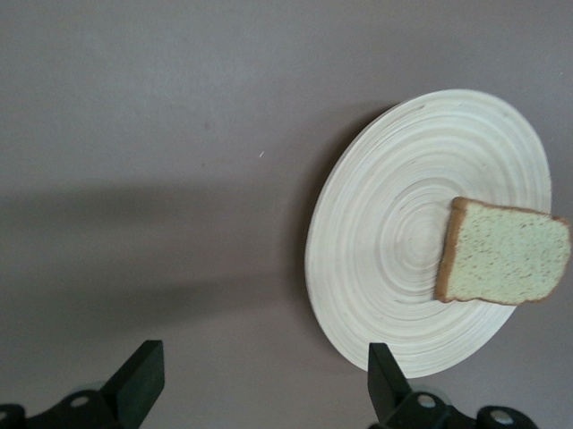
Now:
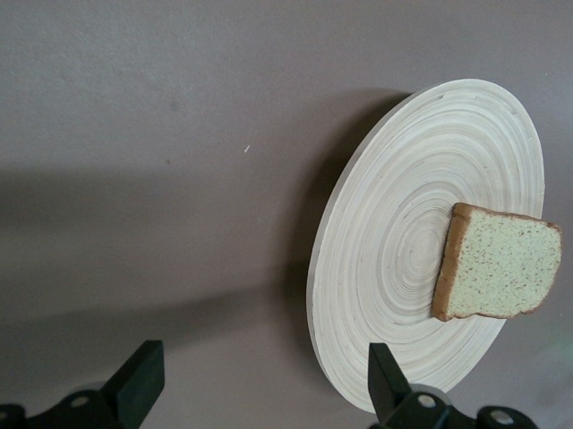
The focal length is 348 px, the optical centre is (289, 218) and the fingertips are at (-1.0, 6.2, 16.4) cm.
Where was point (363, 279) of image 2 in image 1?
[361, 259]
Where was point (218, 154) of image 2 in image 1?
[240, 159]
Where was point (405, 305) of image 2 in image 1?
[406, 286]
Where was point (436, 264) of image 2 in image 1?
[438, 251]
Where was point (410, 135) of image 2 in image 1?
[397, 139]
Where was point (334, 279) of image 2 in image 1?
[331, 256]
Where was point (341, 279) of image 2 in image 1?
[338, 257]
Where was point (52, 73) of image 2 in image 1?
[128, 110]
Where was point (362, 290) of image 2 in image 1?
[360, 268]
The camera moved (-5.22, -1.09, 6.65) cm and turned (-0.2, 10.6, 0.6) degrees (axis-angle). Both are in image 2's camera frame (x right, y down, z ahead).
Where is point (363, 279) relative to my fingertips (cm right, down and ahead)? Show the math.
Same point in image 1: (361, 259)
Lens distortion: small
With the camera's turn undone = (361, 259) rotated by (0.2, -10.6, -0.6) degrees = (296, 257)
Shift in x = 296 - 363 = -67 px
Pixels from centre = 296 - 289 = 7 px
Depth = (focal length * move right - pixels from centre * move ahead) / shift = (348 * (-5.22) - 7 * 6.65) / (-67) = (-1816.56 - 46.55) / (-67) = -1863.11 / (-67) = 27.8 cm
Right of the camera = (x - centre x) * depth / focal length = (363 - 289) * 27.8 / 348 = 5.9 cm
Down from the camera = (y - centre y) * depth / focal length = (279 - 218) * 27.8 / 348 = 4.9 cm
Offset = (right, down, depth) - fingertips = (5.9, 4.9, 27.8) - (-1.0, 6.2, 16.4) = (6.9, -1.3, 11.4) cm
Between the fingers? no
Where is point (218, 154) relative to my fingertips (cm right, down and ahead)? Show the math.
Same point in image 1: (240, 159)
Lens distortion: small
With the camera's turn undone = (240, 159) rotated by (0.2, -10.6, -0.6) degrees = (171, 156)
Shift in x = 171 - 218 = -47 px
Pixels from centre = 171 - 289 = -118 px
Depth = (focal length * move right - pixels from centre * move ahead) / shift = (348 * (-5.22) - (-118) * 6.65) / (-47) = (-1816.56 - (-784.7)) / (-47) = -1031.86 / (-47) = 22.0 cm
Right of the camera = (x - centre x) * depth / focal length = (218 - 289) * 22.0 / 348 = -4.5 cm
Down from the camera = (y - centre y) * depth / focal length = (154 - 218) * 22.0 / 348 = -4.0 cm
Offset = (right, down, depth) - fingertips = (-4.5, -4.0, 22.0) - (-1.0, 6.2, 16.4) = (-3.5, -10.2, 5.6) cm
Between the fingers? no
